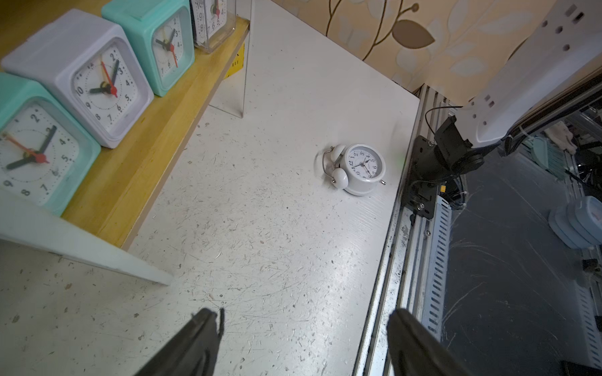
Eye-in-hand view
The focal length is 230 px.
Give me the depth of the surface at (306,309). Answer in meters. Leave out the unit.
0.319
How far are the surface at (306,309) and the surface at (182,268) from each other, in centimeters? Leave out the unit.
17.8
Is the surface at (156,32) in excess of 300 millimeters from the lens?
nope
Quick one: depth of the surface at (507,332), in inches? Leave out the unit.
15.4
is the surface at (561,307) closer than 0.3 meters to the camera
nope
